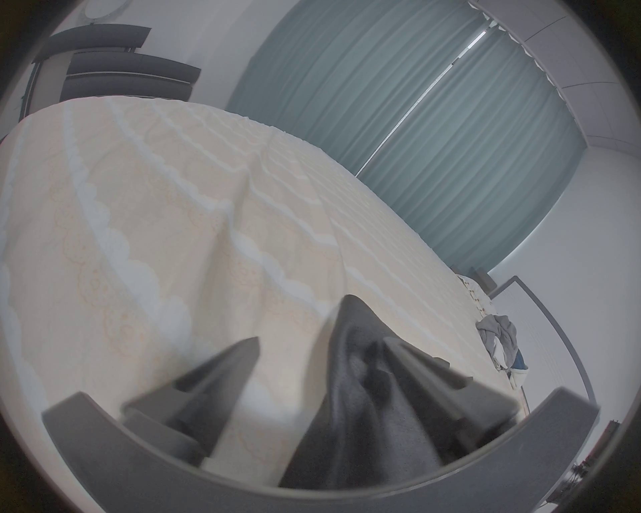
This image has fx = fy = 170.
**Is the spot at (268,310) set back farther from the camera than the spot at (310,129)? Yes or no?**
no

**Tell me the distance from the viewpoint to the spot at (415,178). Measure in meters. A rough figure will do. Answer in a sentence.**
Along the camera's viewing axis, the spot at (415,178) is 1.27 metres out.

**Could you work out the distance between the spot at (310,129) and the spot at (292,326)? Measure in meters. A rough figure will do. Answer in a sentence.**
The direct distance between the spot at (310,129) and the spot at (292,326) works out to 1.70 metres.

**The spot at (455,178) — depth? Measure in meters. A rough figure will do. Answer in a sentence.**
By my estimate, the spot at (455,178) is 1.15 metres from the camera.

**Say how far the spot at (455,178) is from the spot at (268,310). Measure in meters. A rough figure will do. Answer in a sentence.**
Measured point to point, the spot at (455,178) and the spot at (268,310) are 1.73 metres apart.

**Give me the range from the camera to the spot at (292,326). Measure in meters. A rough figure will do. Answer in a sentence.**
Relative to the camera, the spot at (292,326) sits at a depth of 0.10 metres.

